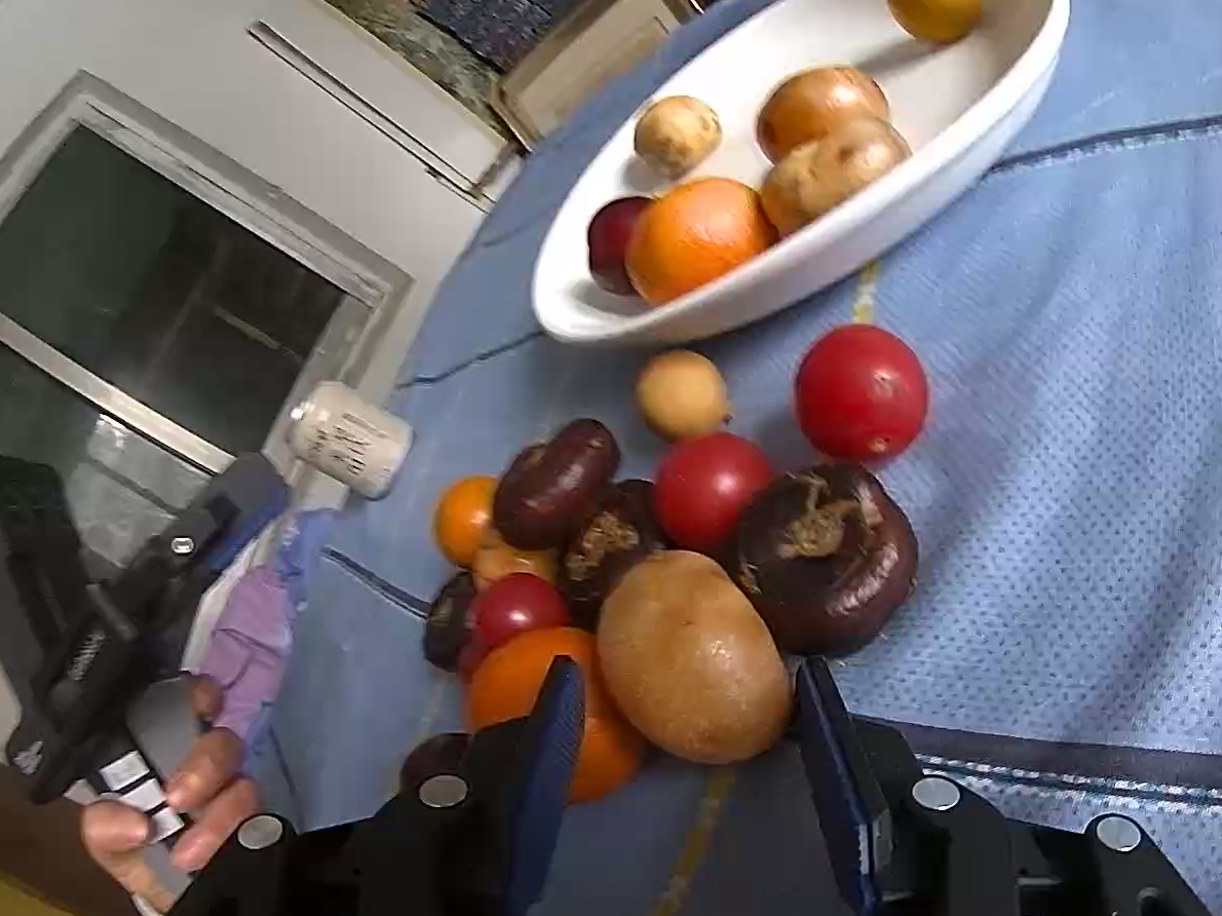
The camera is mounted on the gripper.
(1) Dragging a cursor across the photo from the right edge to the left edge, which would it pass first, the white drink can at (346, 440) or the brown oval fruit at (691, 654)?
Solution: the brown oval fruit
(2) If two balls were rolled at equal speed straight from the camera, one to the white drink can at (346, 440) and one to the brown oval fruit at (691, 654), which object would be hit first, the brown oval fruit at (691, 654) or the white drink can at (346, 440)?
Solution: the brown oval fruit
(3) Taking the top-left corner as the origin, which would have the maximum y pixel coordinate, the brown oval fruit at (691, 654) or the white drink can at (346, 440)?
Solution: the brown oval fruit
(4) If the photo were rotated 90 degrees clockwise, would the brown oval fruit at (691, 654) appear above or below the white drink can at (346, 440)?
Solution: below
(5) If the image is covered over from the top downward, is the white drink can at (346, 440) hidden before the brown oval fruit at (691, 654)?
Solution: yes
